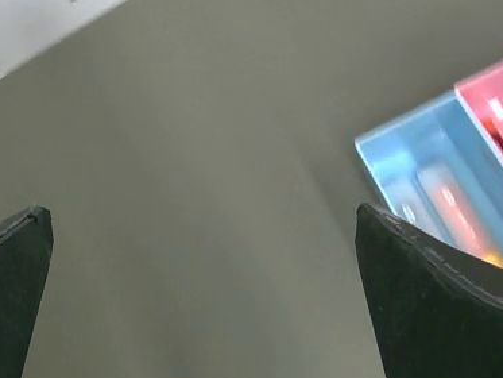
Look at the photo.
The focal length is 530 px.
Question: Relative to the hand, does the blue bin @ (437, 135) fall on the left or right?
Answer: Right

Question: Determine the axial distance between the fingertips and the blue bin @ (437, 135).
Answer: 19.2 centimeters

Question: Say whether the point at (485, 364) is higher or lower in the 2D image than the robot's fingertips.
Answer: Lower

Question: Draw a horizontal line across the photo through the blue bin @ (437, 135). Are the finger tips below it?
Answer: Yes

